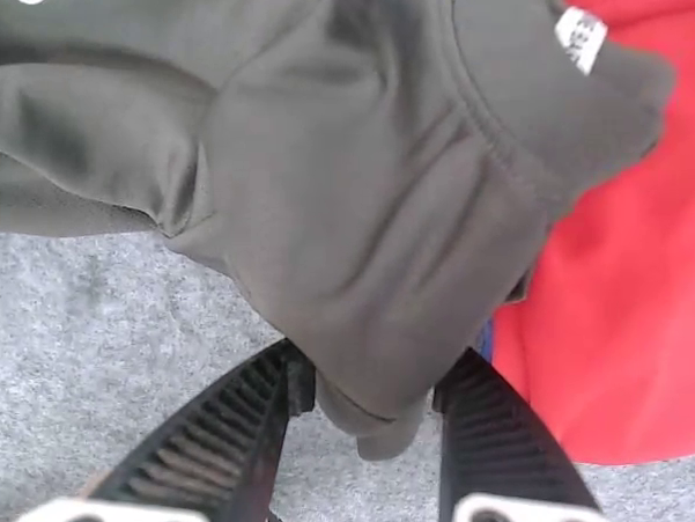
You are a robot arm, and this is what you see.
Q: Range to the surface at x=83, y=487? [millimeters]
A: Approx. 237 millimeters.
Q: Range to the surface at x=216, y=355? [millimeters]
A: Approx. 212 millimeters.
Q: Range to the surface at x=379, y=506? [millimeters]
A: Approx. 243 millimeters.
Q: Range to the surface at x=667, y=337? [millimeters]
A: Approx. 160 millimeters.
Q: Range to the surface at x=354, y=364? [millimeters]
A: Approx. 126 millimeters.
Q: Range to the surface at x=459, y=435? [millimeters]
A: Approx. 97 millimeters.
